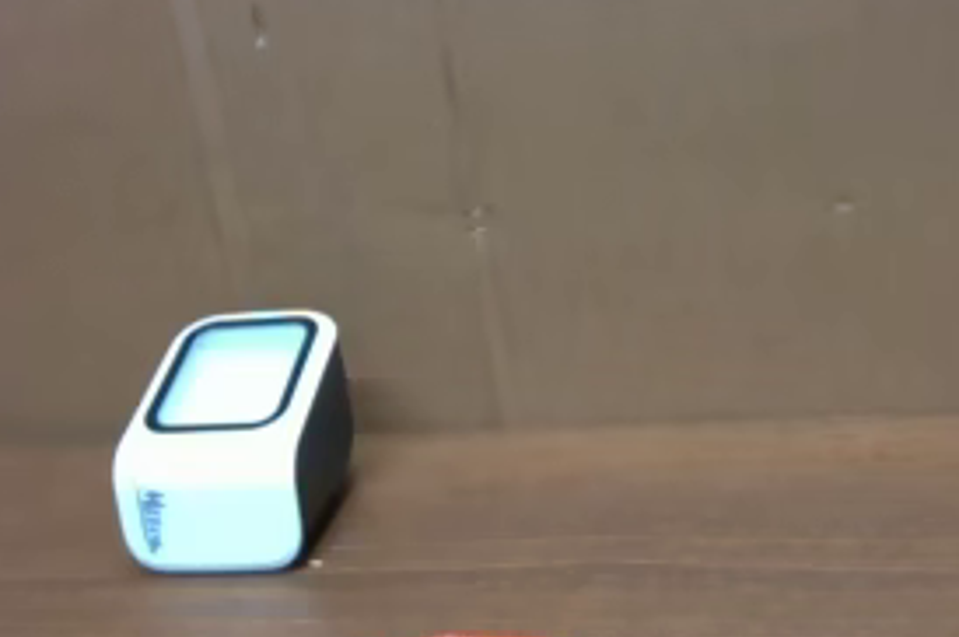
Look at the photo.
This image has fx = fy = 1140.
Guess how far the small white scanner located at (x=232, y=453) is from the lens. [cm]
50.9 cm
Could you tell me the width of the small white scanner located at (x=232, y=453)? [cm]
10.9 cm
